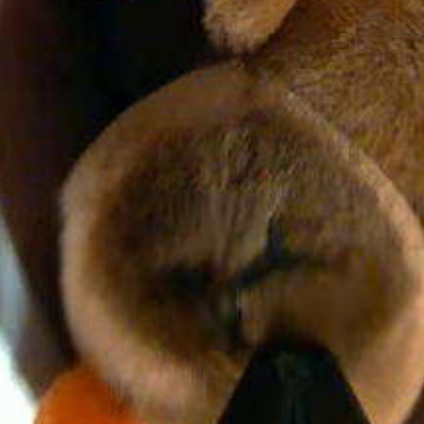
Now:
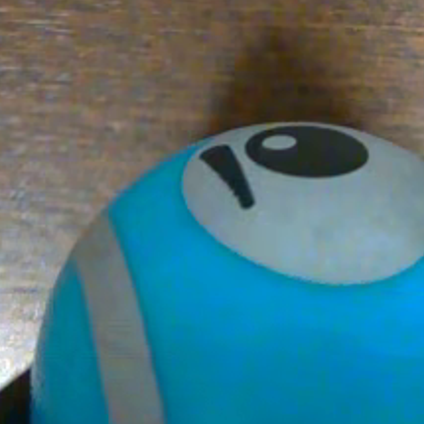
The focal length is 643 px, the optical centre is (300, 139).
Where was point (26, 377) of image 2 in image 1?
on the gripper
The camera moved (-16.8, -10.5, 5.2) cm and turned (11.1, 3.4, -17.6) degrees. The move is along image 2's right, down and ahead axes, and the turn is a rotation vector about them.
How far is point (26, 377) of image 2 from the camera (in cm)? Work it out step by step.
Same point in image 1: it moves with the camera, so can't triangulate
Depth by eye ≈ 7.6 cm
